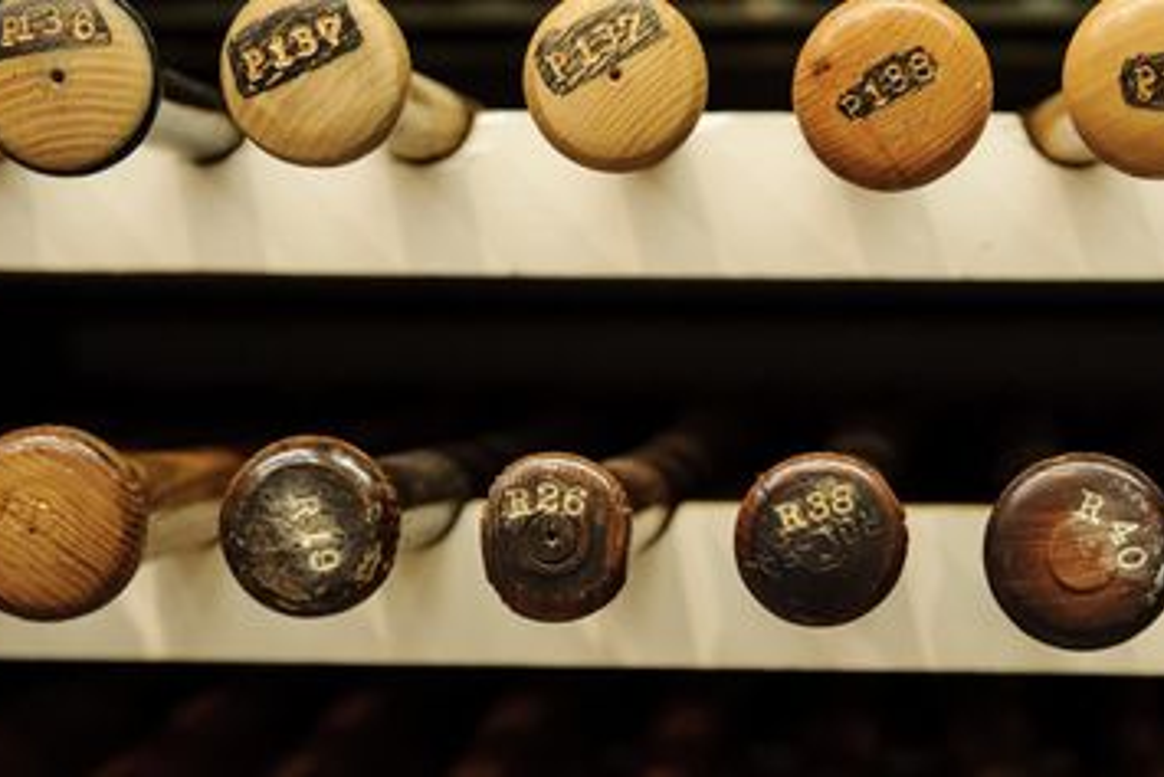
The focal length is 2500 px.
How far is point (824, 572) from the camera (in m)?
0.59
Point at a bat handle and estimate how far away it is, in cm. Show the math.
Location: (185, 496)
Edges: (159, 555), (201, 450)
Size in the image = √((201 − 159)² + (555 − 450)²) = 113 px
Real size ≈ 3.0 cm
Distance = focal length × real size ÷ size in the image = 2500 × 3.0 ÷ 113 = 66.4 cm
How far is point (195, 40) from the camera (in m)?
0.86
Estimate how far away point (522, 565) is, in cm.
59.8
